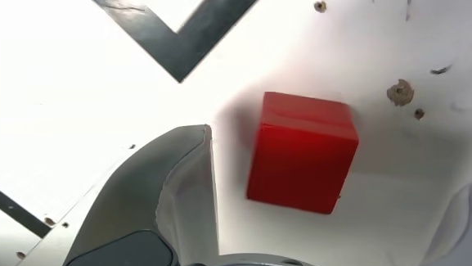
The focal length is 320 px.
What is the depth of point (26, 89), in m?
0.191
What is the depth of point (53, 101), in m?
0.192
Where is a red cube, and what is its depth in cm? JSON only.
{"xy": [303, 154], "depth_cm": 13.1}
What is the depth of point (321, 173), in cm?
13.3
